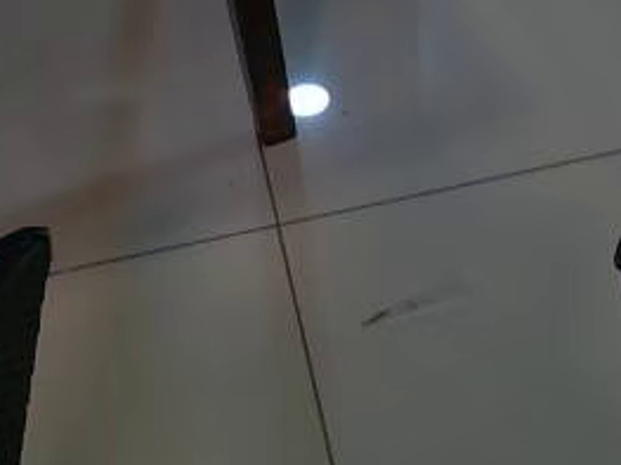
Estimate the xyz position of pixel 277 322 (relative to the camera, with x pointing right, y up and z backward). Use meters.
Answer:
(-0.034, -0.088, -0.951)

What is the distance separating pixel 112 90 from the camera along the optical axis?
46.09 inches

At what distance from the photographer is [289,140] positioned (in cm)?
108.7

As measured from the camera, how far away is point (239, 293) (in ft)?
3.194

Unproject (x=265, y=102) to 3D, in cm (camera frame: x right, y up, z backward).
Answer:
(-5.0, 13.9, -103.9)

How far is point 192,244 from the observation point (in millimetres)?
1016

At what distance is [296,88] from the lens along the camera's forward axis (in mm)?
1135

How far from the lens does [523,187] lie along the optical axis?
1011mm

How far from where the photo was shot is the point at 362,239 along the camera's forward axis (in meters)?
0.996

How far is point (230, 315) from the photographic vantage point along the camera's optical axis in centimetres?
96.0

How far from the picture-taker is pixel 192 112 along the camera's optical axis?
113.2 centimetres
